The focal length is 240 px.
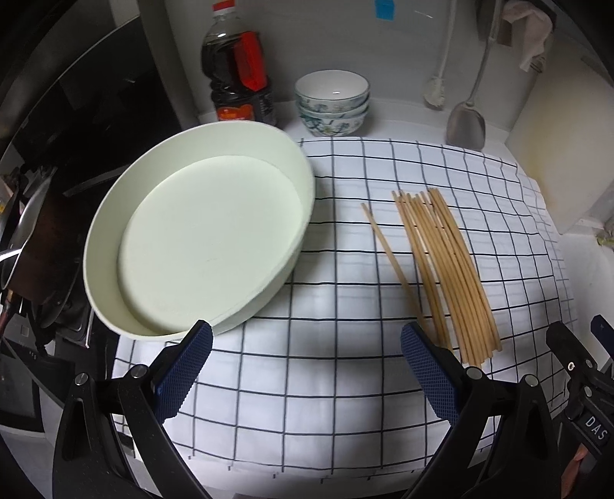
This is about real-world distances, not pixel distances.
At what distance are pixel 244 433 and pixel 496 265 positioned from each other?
1.195 feet

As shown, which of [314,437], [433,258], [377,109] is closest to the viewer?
[314,437]

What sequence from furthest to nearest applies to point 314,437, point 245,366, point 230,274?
point 230,274, point 245,366, point 314,437

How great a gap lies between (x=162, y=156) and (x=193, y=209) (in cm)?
11.2

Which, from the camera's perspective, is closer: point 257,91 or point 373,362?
point 373,362

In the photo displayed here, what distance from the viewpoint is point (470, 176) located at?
0.312 meters

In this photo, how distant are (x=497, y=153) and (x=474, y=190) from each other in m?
0.208

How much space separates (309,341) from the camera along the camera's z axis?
0.719 feet

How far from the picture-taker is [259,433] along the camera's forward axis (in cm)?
17.5

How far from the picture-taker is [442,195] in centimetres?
30.0

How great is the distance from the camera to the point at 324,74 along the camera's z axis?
308 mm

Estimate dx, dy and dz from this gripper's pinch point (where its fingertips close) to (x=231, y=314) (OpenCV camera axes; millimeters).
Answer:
(-52, 5, 24)

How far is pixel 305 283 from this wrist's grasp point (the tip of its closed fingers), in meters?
0.118

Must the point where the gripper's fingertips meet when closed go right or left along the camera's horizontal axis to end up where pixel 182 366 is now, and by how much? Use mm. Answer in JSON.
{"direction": "left", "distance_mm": 47}

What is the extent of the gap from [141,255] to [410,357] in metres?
0.304

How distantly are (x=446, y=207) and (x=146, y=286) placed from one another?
40.2cm

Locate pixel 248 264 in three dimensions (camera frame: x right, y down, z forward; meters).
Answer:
(-0.060, 0.008, 0.235)

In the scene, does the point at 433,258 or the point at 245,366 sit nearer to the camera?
the point at 245,366

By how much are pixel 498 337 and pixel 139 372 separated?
0.328m

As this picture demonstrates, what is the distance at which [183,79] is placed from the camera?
11.68 inches

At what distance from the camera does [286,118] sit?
0.397m

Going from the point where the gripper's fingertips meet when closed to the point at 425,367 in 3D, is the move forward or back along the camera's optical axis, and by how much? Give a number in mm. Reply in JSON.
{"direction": "back", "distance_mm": 51}

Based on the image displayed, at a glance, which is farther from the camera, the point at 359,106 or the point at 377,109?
the point at 377,109

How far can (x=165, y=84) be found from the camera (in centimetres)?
24.9

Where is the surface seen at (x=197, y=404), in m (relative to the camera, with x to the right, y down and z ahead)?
(-0.111, 0.150, 0.186)

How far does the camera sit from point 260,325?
228mm

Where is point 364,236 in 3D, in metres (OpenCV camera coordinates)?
(0.068, -0.023, 0.272)
